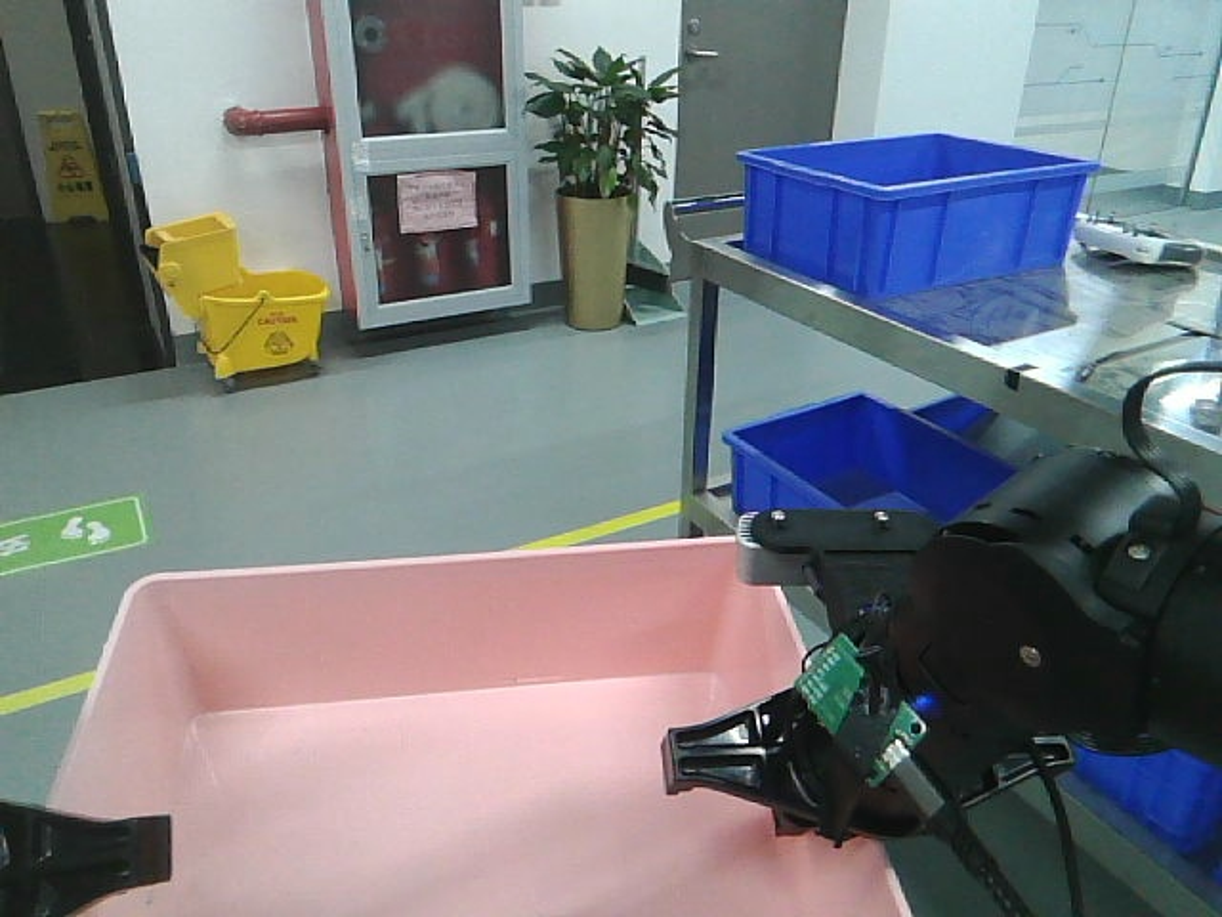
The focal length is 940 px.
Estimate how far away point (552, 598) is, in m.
0.509
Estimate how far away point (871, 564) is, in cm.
37.7
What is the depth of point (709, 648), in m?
0.548
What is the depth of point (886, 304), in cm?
143.3
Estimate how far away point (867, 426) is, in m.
1.847
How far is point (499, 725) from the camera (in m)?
0.521
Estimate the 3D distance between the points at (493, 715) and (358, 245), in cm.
299.6
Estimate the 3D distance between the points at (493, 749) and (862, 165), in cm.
148.8
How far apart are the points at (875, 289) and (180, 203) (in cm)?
275.3
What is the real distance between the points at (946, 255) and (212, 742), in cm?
129.9
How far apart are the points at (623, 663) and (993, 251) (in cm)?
123.8
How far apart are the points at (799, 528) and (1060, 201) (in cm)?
136.4
